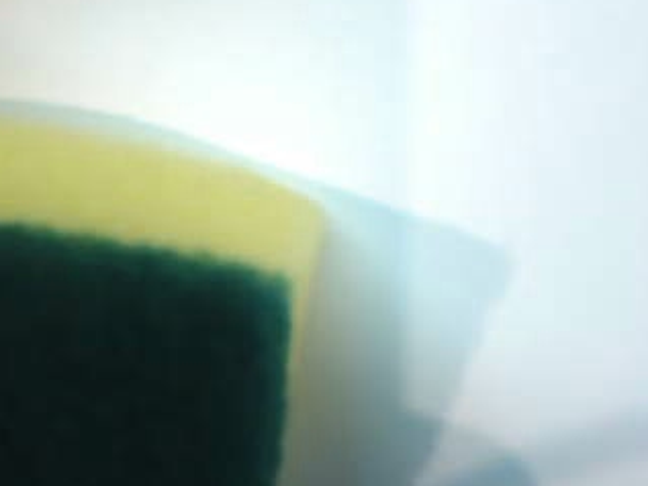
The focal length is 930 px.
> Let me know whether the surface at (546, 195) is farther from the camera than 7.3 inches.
nope
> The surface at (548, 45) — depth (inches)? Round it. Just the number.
3
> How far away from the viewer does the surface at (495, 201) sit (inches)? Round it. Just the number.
3
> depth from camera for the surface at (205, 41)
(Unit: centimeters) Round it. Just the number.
8
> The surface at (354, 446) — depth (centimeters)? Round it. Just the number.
9
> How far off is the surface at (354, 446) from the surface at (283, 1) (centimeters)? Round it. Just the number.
4
